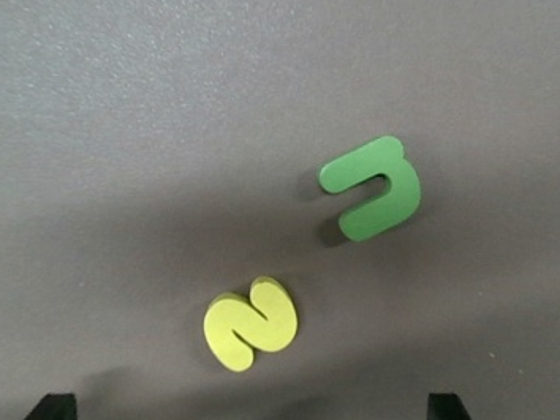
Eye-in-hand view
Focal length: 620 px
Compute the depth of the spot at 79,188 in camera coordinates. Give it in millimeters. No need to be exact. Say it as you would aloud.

one hundred sixty-four millimetres

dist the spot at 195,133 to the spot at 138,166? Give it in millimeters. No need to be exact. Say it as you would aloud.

eighteen millimetres

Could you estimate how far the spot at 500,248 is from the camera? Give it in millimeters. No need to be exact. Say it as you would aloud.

one hundred seventy-four millimetres

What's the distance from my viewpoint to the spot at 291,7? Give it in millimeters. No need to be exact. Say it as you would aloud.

one hundred sixty-two millimetres

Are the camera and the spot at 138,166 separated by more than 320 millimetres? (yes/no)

no

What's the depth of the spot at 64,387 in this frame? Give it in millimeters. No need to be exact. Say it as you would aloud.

one hundred seventy-one millimetres

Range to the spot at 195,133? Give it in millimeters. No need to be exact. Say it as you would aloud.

one hundred sixty-four millimetres

